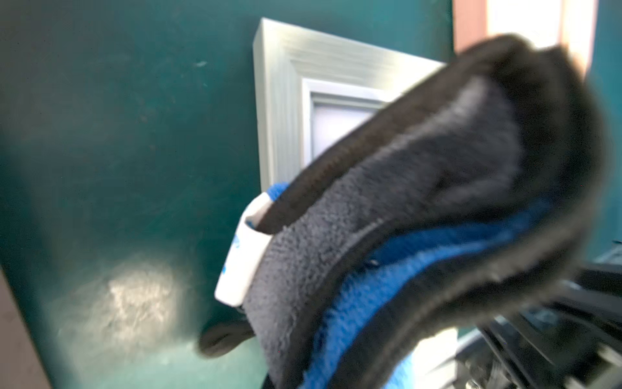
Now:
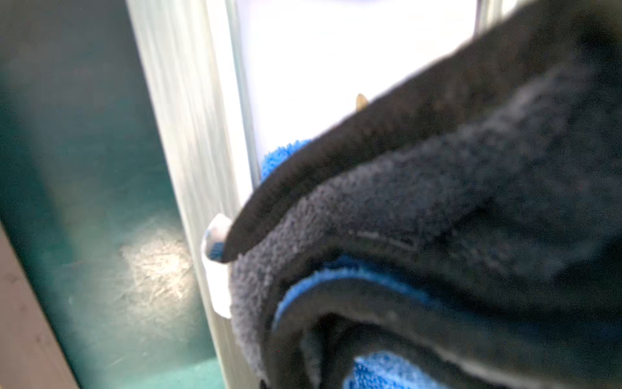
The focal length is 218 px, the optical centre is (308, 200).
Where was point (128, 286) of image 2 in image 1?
[113, 314]
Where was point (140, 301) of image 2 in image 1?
[125, 327]
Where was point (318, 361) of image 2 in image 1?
moved
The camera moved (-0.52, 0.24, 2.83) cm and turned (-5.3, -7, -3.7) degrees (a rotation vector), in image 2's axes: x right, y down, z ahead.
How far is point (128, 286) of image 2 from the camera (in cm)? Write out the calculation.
Match in image 1: (113, 314)
Lens distortion: small, but non-square pixels can throw off triangulation
Depth ~ 10.7 cm
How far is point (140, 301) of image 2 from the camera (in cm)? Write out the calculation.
Match in image 1: (125, 327)
Lens distortion: small, but non-square pixels can throw off triangulation
Depth ~ 11.2 cm
